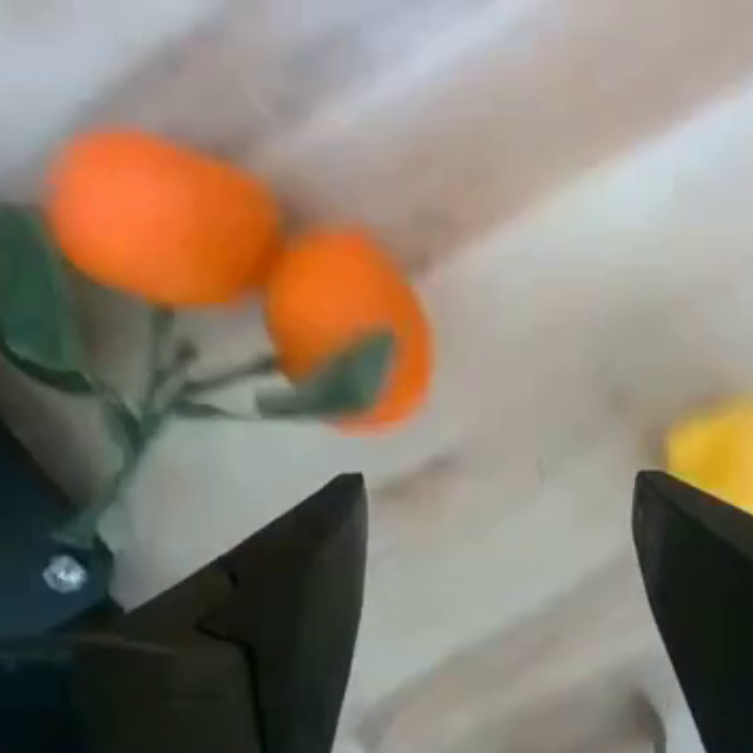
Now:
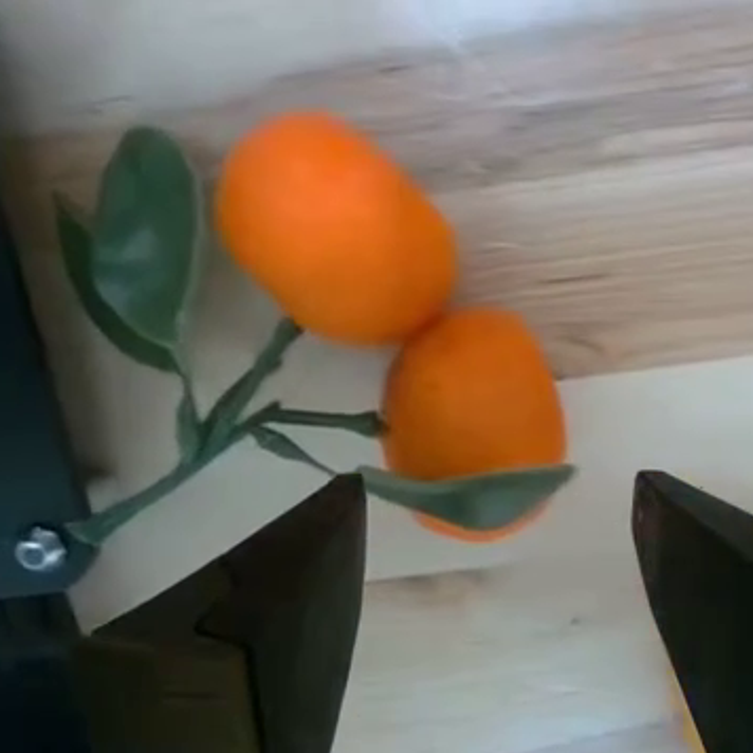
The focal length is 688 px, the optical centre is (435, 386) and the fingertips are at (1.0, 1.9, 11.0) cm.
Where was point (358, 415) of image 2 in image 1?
[257, 366]
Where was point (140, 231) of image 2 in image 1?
[22, 292]
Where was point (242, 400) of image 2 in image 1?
[153, 389]
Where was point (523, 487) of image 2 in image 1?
[376, 347]
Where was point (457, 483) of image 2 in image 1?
[329, 372]
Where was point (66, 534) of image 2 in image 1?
[78, 552]
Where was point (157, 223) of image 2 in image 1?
[31, 281]
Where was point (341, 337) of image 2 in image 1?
[207, 303]
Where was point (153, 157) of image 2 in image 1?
[9, 228]
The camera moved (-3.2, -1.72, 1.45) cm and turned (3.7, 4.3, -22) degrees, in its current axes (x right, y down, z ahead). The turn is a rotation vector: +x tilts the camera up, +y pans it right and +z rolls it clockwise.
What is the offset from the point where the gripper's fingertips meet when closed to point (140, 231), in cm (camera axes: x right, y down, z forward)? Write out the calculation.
In image 1: (22, 292)
Lens distortion: small
With the camera's turn undone = (22, 292) rotated by (-3.7, -4.3, 22) degrees = (17, 170)
Shift in x = 17 - 140 = -123 px
Pixels from centre = 17 - 435 = -418 px
Depth = (focal length * move right - pixels from centre * move ahead) / shift = (688 * (-3.2) - (-418) * 1.45) / (-123) = (-2201.6 - (-606.1)) / (-123) = -1595.5 / (-123) = 13.0 cm
Right of the camera = (x - centre x) * depth / focal length = (140 - 435) * 13.0 / 688 = -5.6 cm
Down from the camera = (y - centre y) * depth / focal length = (231 - 386) * 13.0 / 688 = -2.9 cm
Offset = (right, down, depth) - fingertips = (-5.6, -2.9, 13.0) - (1.0, 1.9, 11.0) = (-6.6, -4.8, 2.0) cm
Would closing now pinch that exact spot? no
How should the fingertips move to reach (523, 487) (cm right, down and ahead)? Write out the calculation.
In image 1: (376, 347)
Lens distortion: small
With the camera's turn undone = (376, 347) rotated by (-3.7, -4.3, 22) degrees = (336, 361)
Shift in x = 336 - 523 = -187 px
Pixels from centre = 336 - 435 = -99 px
Depth = (focal length * move right - pixels from centre * move ahead) / shift = (688 * (-3.2) - (-99) * 1.45) / (-187) = (-2201.6 - (-143.55)) / (-187) = -2058.05 / (-187) = 11.0 cm
Right of the camera = (x - centre x) * depth / focal length = (523 - 435) * 11.0 / 688 = 1.4 cm
Down from the camera = (y - centre y) * depth / focal length = (487 - 386) * 11.0 / 688 = 1.6 cm
Offset = (right, down, depth) - fingertips = (1.4, 1.6, 11.0) - (1.0, 1.9, 11.0) = (0.4, -0.3, 0.0) cm
Would closing now pinch that exact spot? yes
